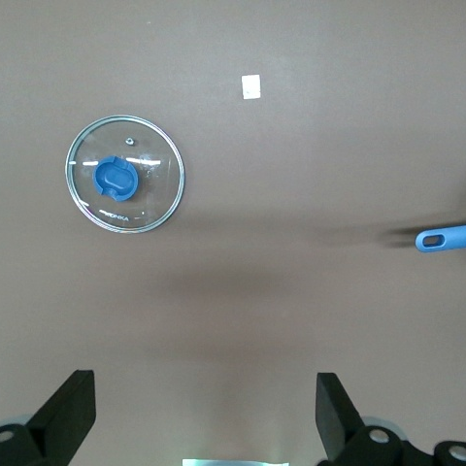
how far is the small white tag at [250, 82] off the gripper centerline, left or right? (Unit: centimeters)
right: 3.7 centimeters
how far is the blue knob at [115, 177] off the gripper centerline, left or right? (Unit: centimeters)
left: 14.7 centimeters
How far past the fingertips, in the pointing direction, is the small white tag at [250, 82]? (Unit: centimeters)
37.5 centimeters
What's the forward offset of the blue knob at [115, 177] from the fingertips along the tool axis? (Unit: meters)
0.353 meters
